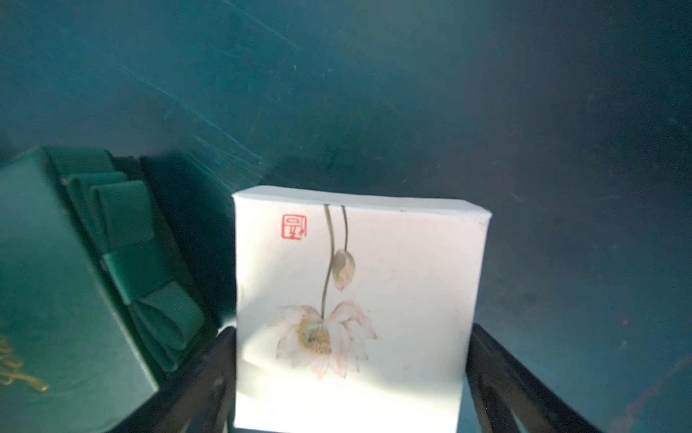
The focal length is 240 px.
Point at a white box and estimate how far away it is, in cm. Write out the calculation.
Pixel: (363, 370)
Edge pixels: (237, 306), (472, 323)
Size in pixels = sqrt((472 - 237)^2 + (323 - 306)^2) = 236 px
Actual size ≈ 7.8 cm
Distance from the camera = focal length * actual size / size in pixels = 240 * 7.8 / 236 = 7.9 cm
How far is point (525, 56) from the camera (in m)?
0.095
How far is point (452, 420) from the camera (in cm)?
8.4
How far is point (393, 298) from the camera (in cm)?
7.9
